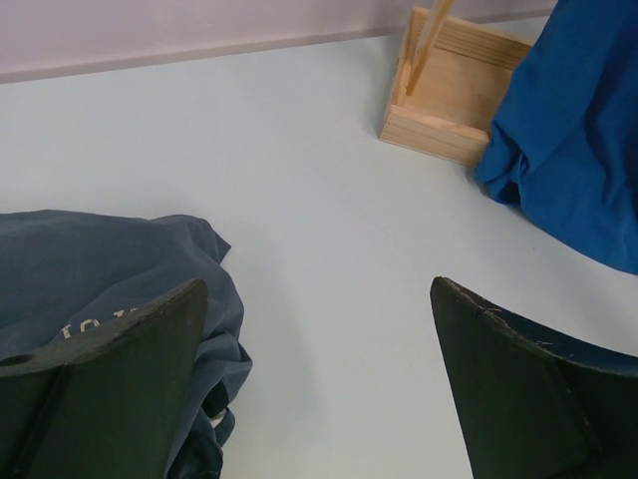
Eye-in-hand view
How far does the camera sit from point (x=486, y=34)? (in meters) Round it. 0.60
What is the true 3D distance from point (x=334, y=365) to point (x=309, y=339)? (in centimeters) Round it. 4
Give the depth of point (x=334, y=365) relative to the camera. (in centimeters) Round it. 39
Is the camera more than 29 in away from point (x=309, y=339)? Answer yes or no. no
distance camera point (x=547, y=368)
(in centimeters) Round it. 7
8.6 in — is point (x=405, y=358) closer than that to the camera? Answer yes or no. no
